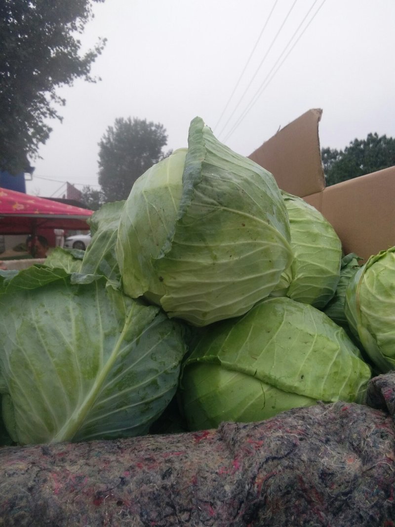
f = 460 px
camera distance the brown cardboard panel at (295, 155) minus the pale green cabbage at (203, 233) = 0.403 m
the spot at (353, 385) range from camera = 0.525 m
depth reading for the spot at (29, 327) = 0.486 m
